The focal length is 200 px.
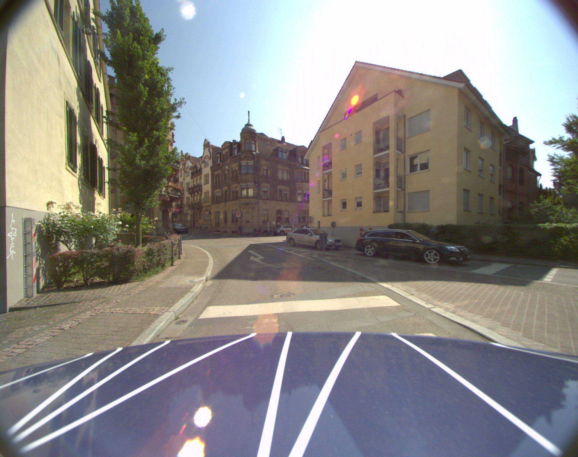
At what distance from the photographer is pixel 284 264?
8.92 m

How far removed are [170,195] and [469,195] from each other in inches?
1085

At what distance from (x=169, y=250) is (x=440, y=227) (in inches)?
617

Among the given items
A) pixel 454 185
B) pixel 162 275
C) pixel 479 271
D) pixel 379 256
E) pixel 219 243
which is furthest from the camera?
pixel 219 243

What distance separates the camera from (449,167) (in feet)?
42.6

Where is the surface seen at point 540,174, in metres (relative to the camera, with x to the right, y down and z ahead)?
(28.89, -6.43, 23.40)

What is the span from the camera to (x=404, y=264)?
8.93 m

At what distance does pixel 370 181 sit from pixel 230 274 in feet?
44.4

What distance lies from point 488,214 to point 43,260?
24985 mm

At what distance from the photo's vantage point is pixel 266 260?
9.86 metres

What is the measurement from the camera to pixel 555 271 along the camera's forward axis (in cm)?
787

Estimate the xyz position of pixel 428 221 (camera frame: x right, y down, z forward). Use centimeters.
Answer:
(955, -61, 1402)

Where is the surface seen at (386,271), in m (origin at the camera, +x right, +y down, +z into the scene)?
(3.35, 1.40, 7.09)

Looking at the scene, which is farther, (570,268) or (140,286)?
(570,268)

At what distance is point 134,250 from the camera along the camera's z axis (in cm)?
952

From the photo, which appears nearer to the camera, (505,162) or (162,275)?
(162,275)

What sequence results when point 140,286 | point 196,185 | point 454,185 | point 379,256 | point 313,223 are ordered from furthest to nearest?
point 196,185 → point 313,223 → point 454,185 → point 379,256 → point 140,286

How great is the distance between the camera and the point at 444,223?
13.3 metres

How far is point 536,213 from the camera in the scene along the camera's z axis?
1374 cm

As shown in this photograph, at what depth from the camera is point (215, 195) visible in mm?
36221

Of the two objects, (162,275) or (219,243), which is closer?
(162,275)

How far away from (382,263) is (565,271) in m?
6.45

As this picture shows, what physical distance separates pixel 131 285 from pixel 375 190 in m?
15.9
